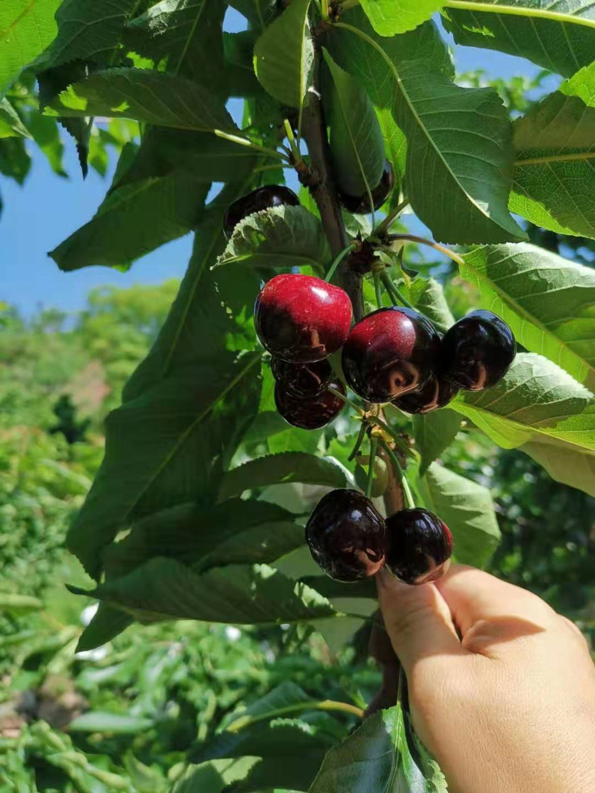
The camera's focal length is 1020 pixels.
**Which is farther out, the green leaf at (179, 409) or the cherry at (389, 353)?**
Looks like the green leaf.

